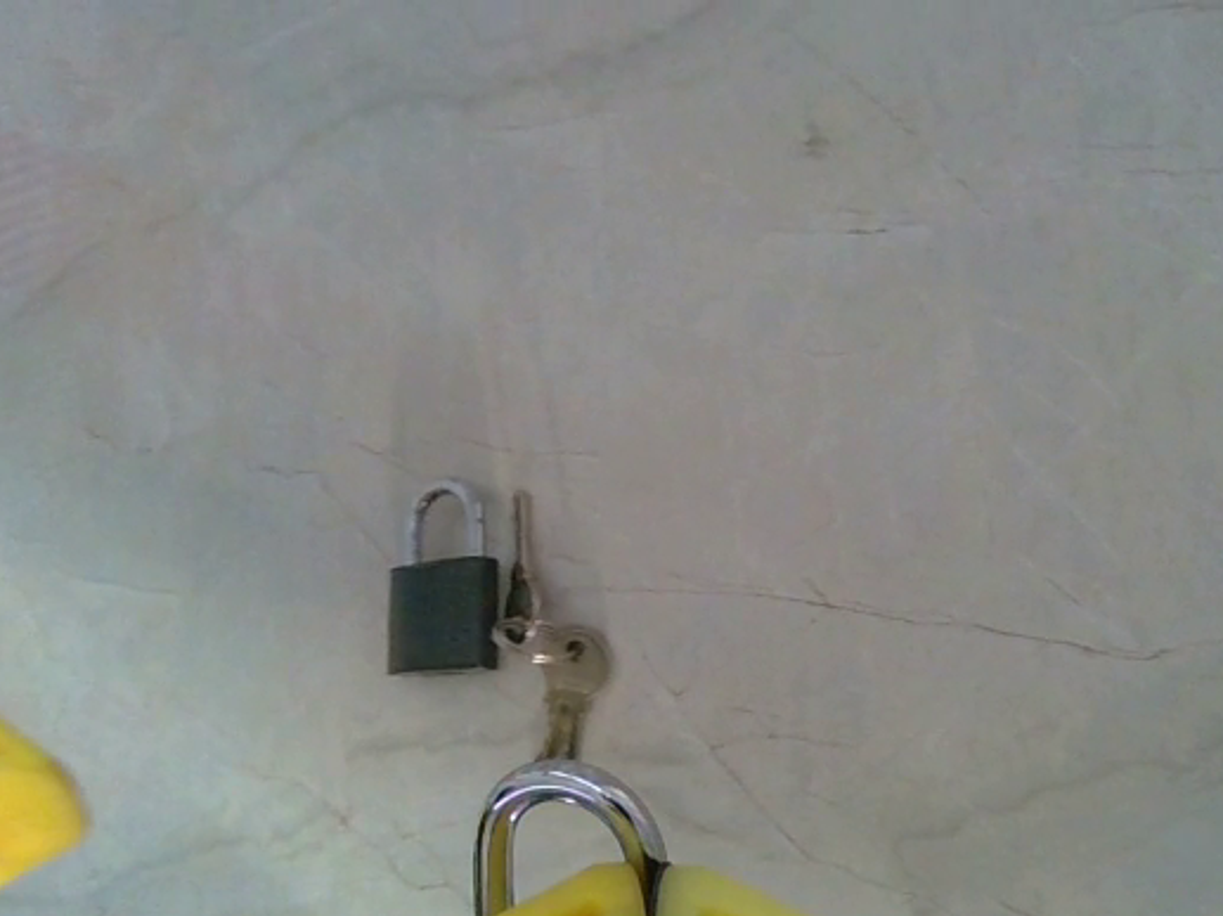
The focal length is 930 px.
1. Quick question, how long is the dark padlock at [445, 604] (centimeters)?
5.1 cm
